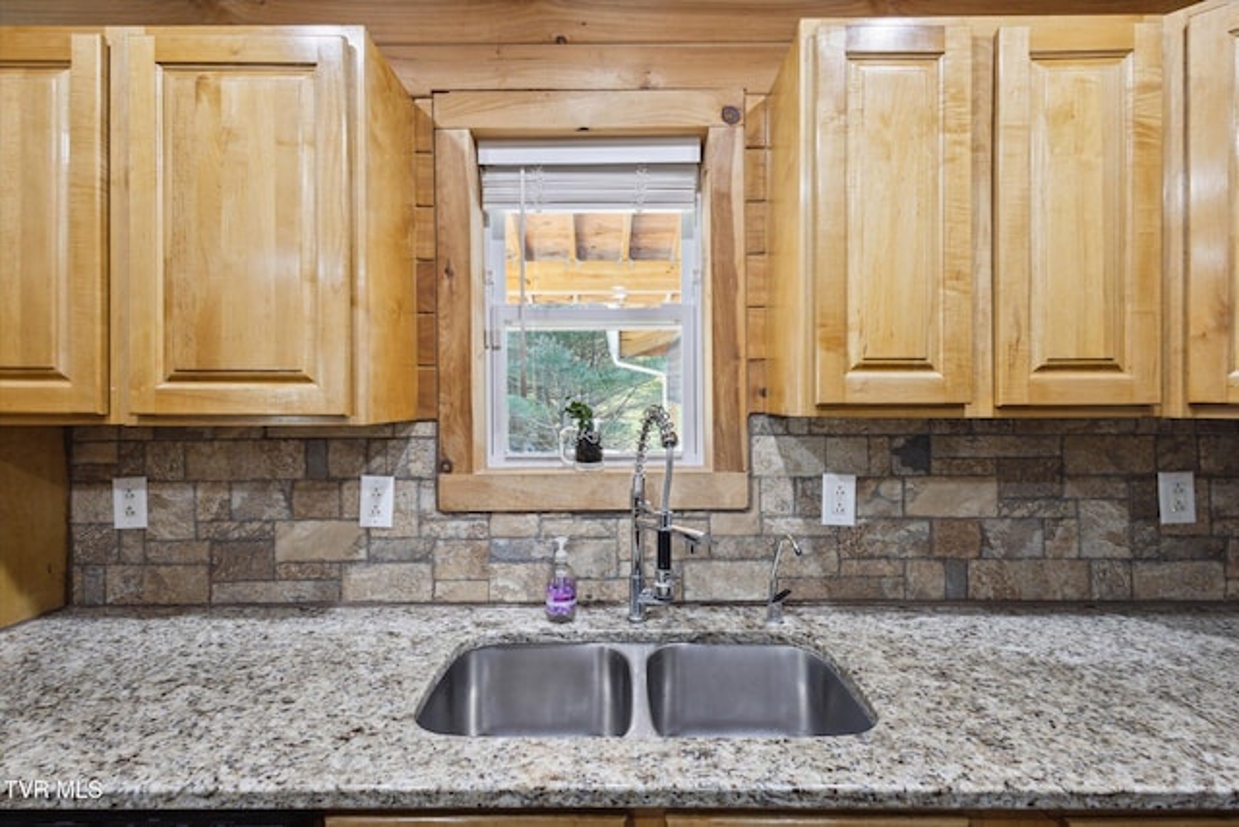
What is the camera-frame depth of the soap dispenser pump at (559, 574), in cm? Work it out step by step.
Edges: (561, 536), (561, 623)
Physical size across the line of sight ≈ 20.7 cm
Size in pixels = 623 − 536 = 87 px
Focal length ≈ 650 px
Distance from the camera = focal length × physical size / size in pixels = 650 × 20.7 / 87 = 154.7 cm
